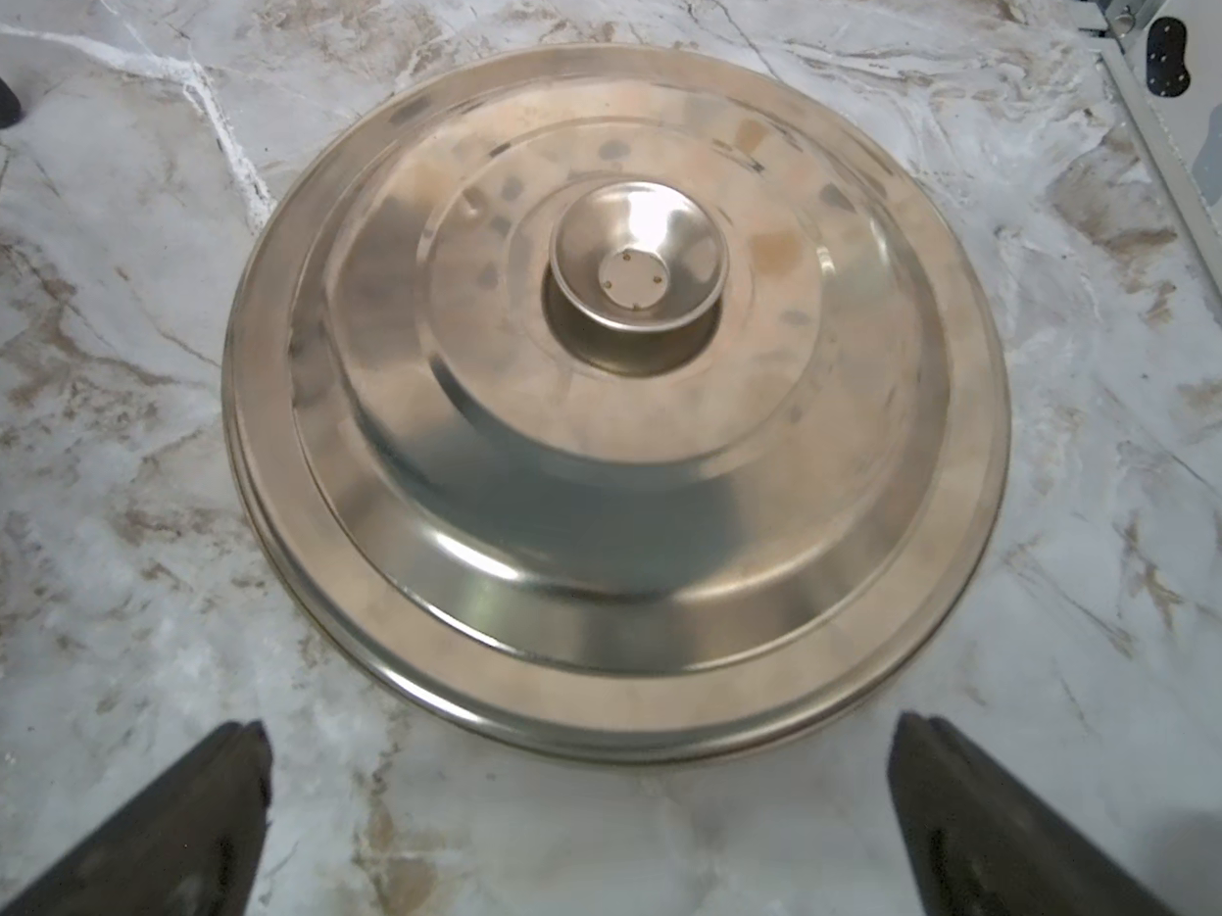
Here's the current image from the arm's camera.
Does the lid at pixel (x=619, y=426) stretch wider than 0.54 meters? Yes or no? no
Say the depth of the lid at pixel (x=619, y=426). around 199 millimeters
